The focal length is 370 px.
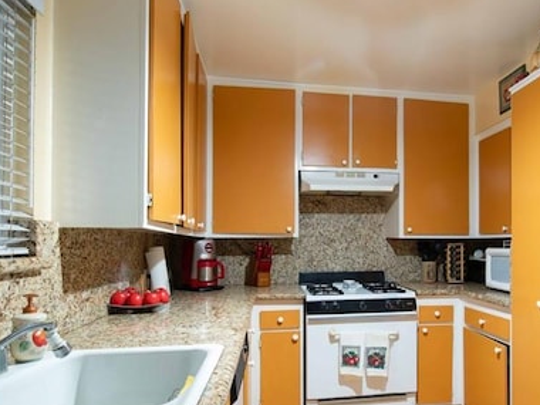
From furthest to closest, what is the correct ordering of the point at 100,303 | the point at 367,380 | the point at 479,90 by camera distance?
the point at 479,90 > the point at 367,380 > the point at 100,303

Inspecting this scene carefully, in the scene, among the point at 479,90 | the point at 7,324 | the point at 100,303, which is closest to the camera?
the point at 7,324

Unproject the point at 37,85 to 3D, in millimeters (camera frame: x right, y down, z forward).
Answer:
(-711, -357, 1405)

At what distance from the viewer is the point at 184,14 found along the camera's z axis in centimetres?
197

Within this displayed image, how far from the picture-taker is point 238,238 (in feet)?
9.42

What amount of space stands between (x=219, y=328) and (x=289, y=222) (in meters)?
1.31

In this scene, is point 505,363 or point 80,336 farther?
point 505,363

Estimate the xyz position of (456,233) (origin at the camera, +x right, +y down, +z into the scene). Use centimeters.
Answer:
(145, 24, 262)

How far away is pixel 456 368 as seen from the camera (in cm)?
224

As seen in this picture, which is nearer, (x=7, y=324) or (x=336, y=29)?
(x=7, y=324)

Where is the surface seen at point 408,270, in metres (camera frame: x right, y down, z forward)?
(1.18, 0.58, 2.91)

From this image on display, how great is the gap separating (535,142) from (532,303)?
78 centimetres

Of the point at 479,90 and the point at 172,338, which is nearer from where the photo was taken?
the point at 172,338

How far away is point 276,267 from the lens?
294 cm

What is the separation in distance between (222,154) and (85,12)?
53.1 inches

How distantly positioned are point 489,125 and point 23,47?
2.57 m

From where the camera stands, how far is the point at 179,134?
1.85m

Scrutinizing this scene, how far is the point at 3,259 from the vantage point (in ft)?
3.82

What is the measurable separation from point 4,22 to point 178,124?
0.64m

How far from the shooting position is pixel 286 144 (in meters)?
2.73

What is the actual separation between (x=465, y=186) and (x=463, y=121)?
0.51 metres

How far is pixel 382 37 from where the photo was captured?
2.08 metres

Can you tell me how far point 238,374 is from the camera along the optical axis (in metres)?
1.27
